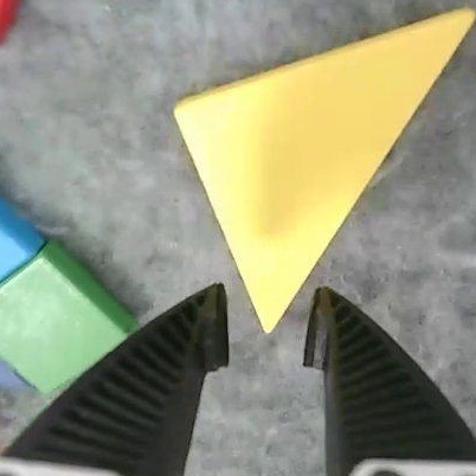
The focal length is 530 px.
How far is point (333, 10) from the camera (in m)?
0.12
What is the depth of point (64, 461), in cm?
7.5
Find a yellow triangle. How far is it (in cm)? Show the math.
Position in the image: (288, 142)
Edge pixels: (234, 83), (373, 174)
Apparent size = √((373 − 234)² + (174 − 83)²) = 166 px
Actual size ≈ 4.0 cm
Depth = focal length × actual size ÷ apparent size = 530 × 4.0 ÷ 166 = 12.8 cm
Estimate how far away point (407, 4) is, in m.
0.12
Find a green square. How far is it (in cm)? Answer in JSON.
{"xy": [51, 320], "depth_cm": 14.8}
